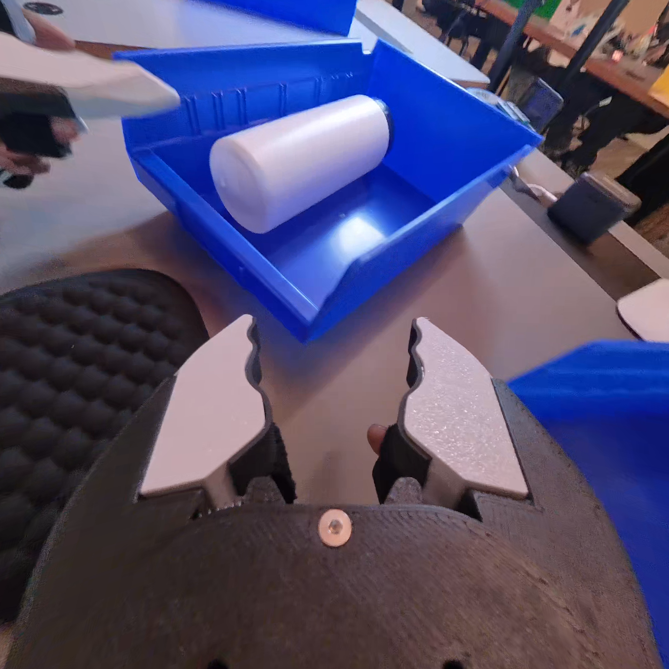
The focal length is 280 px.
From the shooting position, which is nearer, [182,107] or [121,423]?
[121,423]

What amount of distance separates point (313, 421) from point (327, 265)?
5.67 inches

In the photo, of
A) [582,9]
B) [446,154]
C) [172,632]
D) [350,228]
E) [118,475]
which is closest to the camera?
[172,632]

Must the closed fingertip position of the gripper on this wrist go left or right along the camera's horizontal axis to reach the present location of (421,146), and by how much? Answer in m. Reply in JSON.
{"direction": "right", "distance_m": 0.105}

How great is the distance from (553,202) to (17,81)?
53.7 centimetres

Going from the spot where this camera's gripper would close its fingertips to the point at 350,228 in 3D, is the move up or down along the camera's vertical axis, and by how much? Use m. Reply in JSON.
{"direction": "up", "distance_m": 0.104}

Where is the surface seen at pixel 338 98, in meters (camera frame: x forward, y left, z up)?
(0.316, -0.004, 0.266)

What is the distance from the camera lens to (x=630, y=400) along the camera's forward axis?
208 millimetres

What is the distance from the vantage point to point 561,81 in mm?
1069

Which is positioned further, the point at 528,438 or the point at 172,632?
the point at 528,438

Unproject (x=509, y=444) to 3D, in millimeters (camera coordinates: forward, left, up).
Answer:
(70, -44, -27)

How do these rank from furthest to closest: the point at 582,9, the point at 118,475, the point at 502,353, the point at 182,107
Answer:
the point at 582,9 → the point at 502,353 → the point at 182,107 → the point at 118,475

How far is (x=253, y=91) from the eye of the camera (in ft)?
0.804

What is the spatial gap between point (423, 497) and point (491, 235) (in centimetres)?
36.8

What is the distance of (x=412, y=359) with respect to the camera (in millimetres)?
100

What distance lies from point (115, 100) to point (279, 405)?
0.643ft

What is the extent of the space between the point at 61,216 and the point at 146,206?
0.061m

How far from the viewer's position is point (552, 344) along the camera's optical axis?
27.8cm

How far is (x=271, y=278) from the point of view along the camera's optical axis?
0.178 m

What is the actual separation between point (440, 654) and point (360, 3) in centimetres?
100.9

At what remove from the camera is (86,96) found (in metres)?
0.143

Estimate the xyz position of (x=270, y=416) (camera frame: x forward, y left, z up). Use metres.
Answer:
(0.078, 0.018, -0.023)

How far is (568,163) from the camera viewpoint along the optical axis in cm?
191.4

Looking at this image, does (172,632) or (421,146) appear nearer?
(172,632)

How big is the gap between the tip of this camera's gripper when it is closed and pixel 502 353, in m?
0.195

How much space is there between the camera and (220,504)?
0.066 meters

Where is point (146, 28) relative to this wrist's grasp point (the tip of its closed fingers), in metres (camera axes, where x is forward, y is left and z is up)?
(0.201, 0.229, 0.368)
